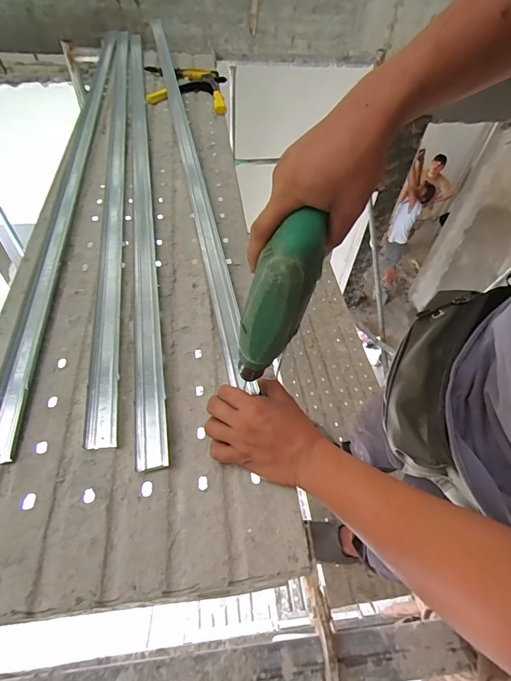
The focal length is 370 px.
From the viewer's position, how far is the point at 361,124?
0.294m

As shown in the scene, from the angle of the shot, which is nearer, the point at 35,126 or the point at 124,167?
the point at 124,167

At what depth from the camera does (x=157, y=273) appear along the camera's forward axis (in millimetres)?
635

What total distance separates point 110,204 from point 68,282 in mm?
235

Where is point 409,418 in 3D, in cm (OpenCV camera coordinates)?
(17.0, 8.6, 40.4)

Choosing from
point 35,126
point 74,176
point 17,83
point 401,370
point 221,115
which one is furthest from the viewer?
point 35,126

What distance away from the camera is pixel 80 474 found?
0.418 m

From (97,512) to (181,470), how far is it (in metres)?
0.095

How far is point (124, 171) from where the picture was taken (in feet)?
2.726

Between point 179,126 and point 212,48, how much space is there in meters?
1.016

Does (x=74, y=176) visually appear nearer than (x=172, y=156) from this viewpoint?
Yes

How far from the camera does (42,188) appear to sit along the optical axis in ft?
6.091

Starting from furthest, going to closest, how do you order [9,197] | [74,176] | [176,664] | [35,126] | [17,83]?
1. [9,197]
2. [35,126]
3. [17,83]
4. [74,176]
5. [176,664]

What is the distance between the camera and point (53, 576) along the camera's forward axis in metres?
0.354

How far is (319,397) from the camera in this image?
1.428 m

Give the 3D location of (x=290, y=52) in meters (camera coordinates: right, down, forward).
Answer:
(0.163, -1.356, 1.729)

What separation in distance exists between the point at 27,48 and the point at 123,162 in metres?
1.272

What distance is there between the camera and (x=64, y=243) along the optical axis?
0.660 m

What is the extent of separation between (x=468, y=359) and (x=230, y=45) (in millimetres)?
1872

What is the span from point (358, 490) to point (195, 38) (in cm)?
195.1

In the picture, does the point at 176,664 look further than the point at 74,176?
No

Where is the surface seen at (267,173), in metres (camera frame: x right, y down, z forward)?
(0.082, -1.188, 2.617)

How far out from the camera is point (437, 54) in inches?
11.15
